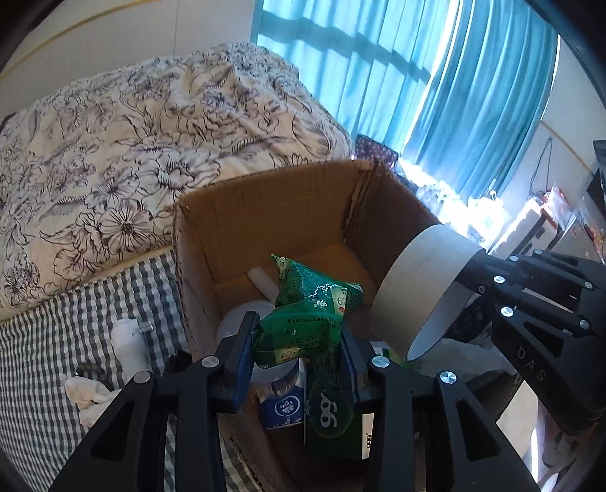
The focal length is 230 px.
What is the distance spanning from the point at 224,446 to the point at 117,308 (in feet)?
0.756

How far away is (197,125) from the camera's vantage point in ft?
1.120

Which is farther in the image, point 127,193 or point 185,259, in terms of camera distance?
point 127,193

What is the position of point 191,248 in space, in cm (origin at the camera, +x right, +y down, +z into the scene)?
(-8.5, -0.9, 18.1)

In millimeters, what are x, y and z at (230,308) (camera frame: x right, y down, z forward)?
(-79, 61, 279)

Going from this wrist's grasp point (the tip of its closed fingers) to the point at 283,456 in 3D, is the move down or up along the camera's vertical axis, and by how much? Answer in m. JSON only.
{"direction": "down", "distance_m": 0.171}

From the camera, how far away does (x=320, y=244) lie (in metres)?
0.332

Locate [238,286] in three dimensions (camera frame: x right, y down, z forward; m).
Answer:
(-0.071, 0.035, 0.295)

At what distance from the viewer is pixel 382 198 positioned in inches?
10.04

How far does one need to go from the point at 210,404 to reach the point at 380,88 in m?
1.874

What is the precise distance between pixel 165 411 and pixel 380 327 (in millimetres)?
111

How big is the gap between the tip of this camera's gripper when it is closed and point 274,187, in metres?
0.136

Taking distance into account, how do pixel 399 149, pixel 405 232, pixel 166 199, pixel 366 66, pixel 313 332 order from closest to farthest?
pixel 313 332 → pixel 405 232 → pixel 166 199 → pixel 366 66 → pixel 399 149

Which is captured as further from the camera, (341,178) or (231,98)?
(231,98)

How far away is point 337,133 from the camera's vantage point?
40.2 centimetres

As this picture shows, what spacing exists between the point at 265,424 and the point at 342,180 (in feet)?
0.892

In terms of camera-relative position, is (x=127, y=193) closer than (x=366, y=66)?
Yes

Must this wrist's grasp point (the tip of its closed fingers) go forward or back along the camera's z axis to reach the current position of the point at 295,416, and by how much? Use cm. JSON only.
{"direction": "forward", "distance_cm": 5.9}

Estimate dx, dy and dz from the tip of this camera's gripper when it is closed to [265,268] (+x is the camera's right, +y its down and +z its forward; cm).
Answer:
(-3.7, -2.3, 17.7)

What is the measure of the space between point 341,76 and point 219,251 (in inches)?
55.63

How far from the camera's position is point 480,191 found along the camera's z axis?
138.0cm

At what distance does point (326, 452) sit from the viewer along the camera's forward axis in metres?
0.145

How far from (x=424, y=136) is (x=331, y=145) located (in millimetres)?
1903

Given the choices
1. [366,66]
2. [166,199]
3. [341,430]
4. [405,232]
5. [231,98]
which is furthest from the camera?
[366,66]

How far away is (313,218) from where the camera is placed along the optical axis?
0.915ft

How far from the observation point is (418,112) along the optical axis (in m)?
1.527

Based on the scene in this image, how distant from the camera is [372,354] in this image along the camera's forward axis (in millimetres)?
84
